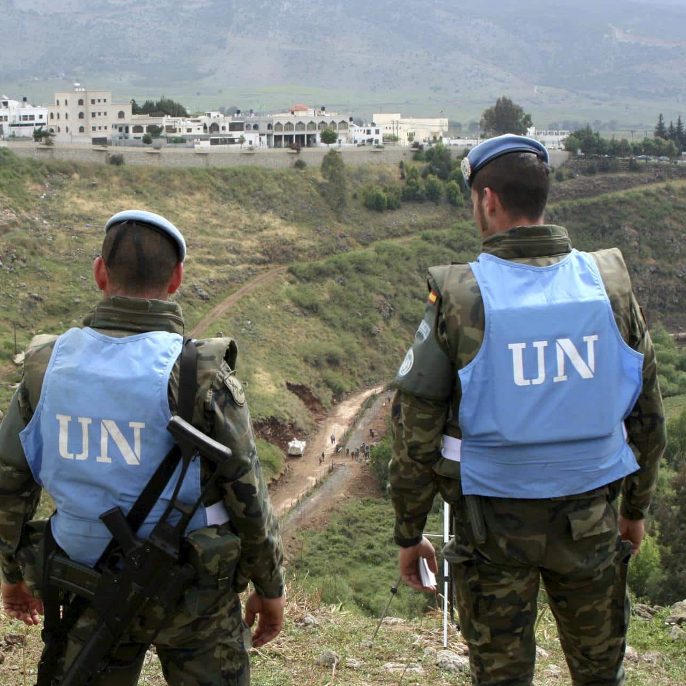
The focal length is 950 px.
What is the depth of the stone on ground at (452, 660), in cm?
422.7
